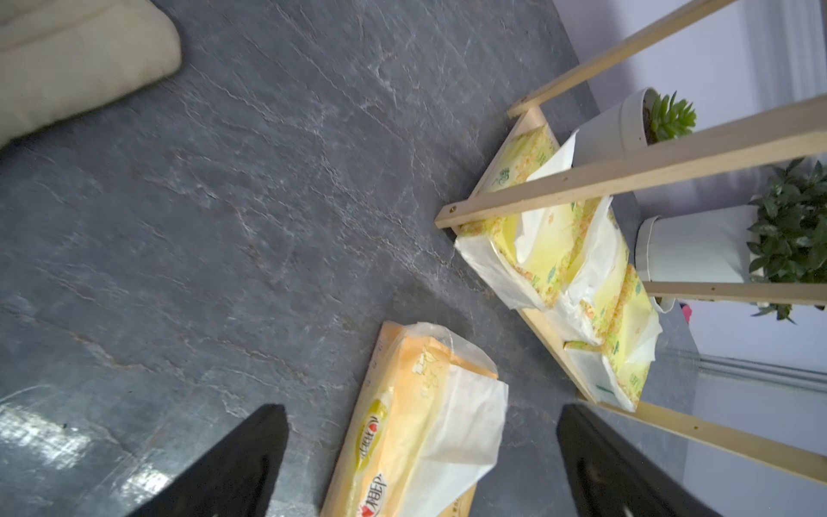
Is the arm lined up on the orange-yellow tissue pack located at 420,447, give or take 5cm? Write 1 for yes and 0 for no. 0
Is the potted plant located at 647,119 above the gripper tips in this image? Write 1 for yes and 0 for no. 1.
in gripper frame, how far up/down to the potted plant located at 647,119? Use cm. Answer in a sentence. In the gripper frame, the vertical correction needed to align with the potted plant located at 647,119 is 6.7cm up.
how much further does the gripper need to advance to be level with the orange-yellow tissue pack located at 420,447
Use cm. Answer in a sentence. The forward offset of the orange-yellow tissue pack located at 420,447 from the gripper's fingertips along the gripper's pointing direction is 4.8cm.
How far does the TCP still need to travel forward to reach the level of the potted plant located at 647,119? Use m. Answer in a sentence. Along where the gripper points, the separation between its tips and the potted plant located at 647,119 is 0.315m.
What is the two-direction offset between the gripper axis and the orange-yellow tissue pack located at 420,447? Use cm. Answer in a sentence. The alignment correction needed for the orange-yellow tissue pack located at 420,447 in the gripper frame is 0.2cm right and 9.4cm down.
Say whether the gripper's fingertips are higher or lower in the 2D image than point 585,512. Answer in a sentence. The gripper's fingertips are higher in the 2D image.
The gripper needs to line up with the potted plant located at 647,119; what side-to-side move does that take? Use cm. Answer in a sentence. The arm's lateral step to align the jaws with the potted plant located at 647,119 is 27.7cm right.
